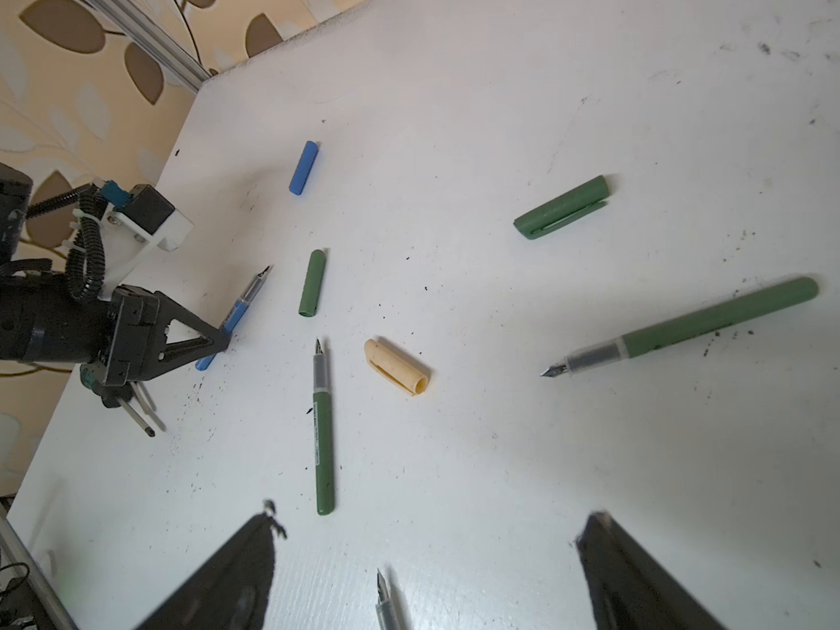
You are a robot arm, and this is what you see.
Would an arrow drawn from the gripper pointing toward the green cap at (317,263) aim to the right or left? Left.
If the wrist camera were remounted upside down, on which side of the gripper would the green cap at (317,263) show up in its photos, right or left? Right.
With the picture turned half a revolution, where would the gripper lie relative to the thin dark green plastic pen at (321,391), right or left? Left.
